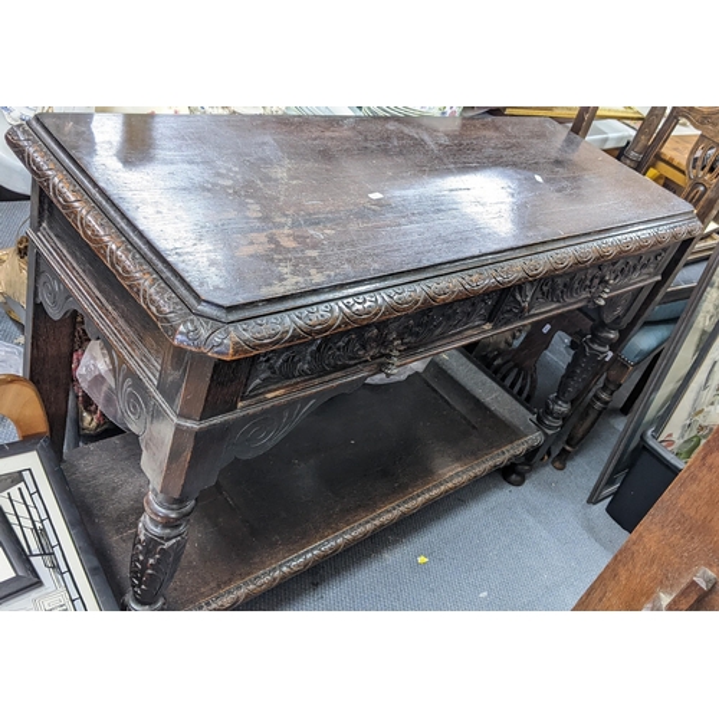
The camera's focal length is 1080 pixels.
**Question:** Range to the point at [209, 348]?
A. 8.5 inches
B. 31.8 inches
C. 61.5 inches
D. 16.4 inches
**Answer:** C

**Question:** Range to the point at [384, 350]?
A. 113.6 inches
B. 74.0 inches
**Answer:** B

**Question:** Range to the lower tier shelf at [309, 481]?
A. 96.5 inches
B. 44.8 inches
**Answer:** A

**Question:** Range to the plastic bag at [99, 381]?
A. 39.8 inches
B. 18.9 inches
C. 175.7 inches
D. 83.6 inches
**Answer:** D

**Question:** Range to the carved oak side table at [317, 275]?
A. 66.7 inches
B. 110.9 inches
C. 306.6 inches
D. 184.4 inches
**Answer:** A

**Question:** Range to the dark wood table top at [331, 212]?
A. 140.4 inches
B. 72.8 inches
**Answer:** B

